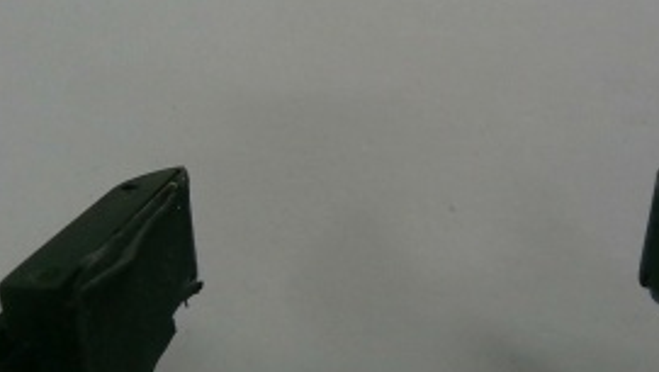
Q: If I'm looking through this camera, how far away is the spot at pixel (207,295)? No need to be exact.
A: It's about 14cm away.
Q: What's the camera depth reading for the spot at pixel (543,137)? No need to be exact.
A: 16cm, roughly.
Q: For this image, determine the depth of the spot at pixel (531,256). No need to be exact.
A: Close to 14cm.
Q: Compute the depth of the spot at pixel (470,305) in camera coordinates. No need to be exact.
A: Looks like 13cm.
